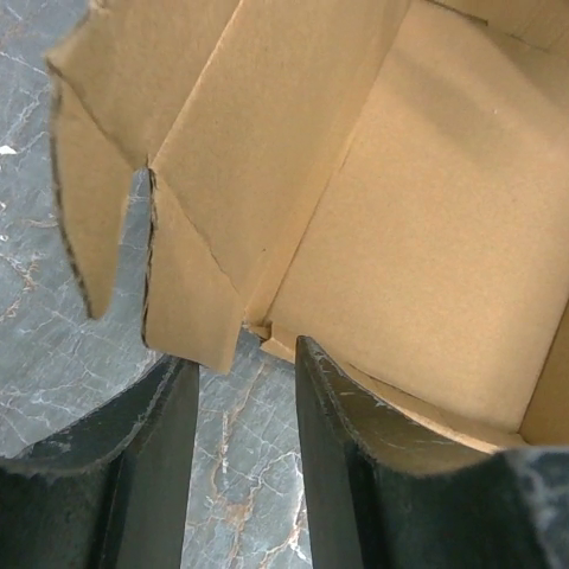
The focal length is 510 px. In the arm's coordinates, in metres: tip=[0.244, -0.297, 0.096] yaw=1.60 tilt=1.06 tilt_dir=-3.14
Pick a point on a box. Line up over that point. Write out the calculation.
Box: at (406, 153)
Spot straight below the gripper: (238, 360)
Offset right in the image ≈ 0.083 m
Offset up in the image ≈ 0.100 m
Image right, in the arm's axes = (cos(yaw), sin(yaw)) = (cos(1.60), sin(1.60)) = (-0.029, 1.000)
Image up, in the arm's axes = (-sin(yaw), cos(yaw)) = (-1.000, -0.029)
Move = offset right × image right + offset up × image up = 0.083 × (-0.029, 1.000) + 0.100 × (-1.000, -0.029) = (-0.102, 0.080) m
Goal = tip + move = (0.244, -0.297) + (-0.102, 0.080) = (0.142, -0.217) m
Distance to move = √((-0.102)² + 0.080²) = 0.130 m
Lined up already (within 0.02 m)? 0.130 ≥ 0.02, so no
